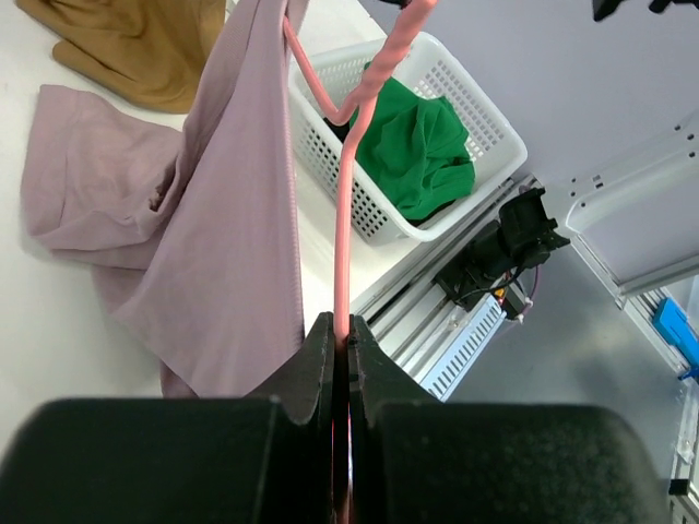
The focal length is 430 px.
depth reading for the surface at (x=649, y=369) = 769 mm
which farther the surface at (x=89, y=289) or the surface at (x=108, y=466) = the surface at (x=89, y=289)
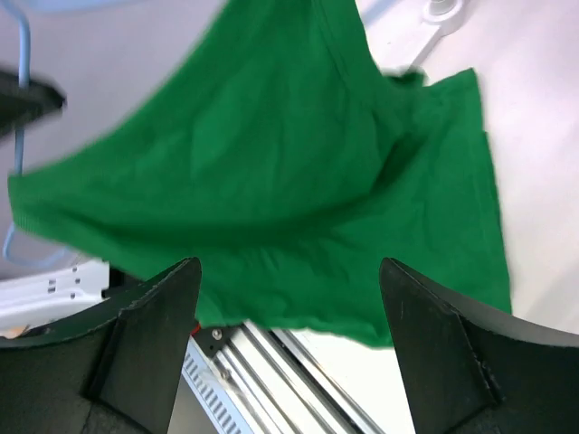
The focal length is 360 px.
depth reading for the surface at (x=479, y=304) = 94 mm
which farther the surface at (x=30, y=174) or the surface at (x=349, y=316) = the surface at (x=349, y=316)
